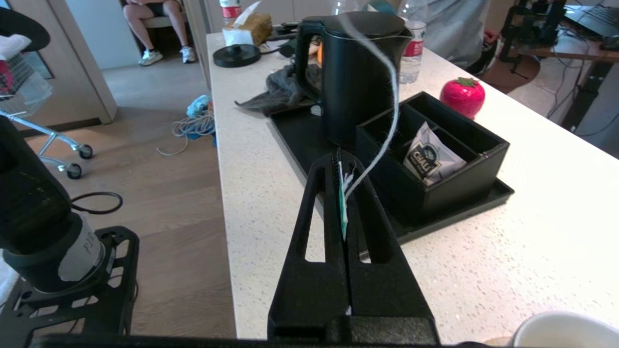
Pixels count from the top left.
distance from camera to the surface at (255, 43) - 93.3 centimeters
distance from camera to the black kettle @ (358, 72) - 45.2 centimeters
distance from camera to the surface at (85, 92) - 223.2 centimeters
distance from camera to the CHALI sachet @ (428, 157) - 39.2 centimeters
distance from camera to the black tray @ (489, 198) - 41.8 centimeters
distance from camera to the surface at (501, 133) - 54.4 centimeters
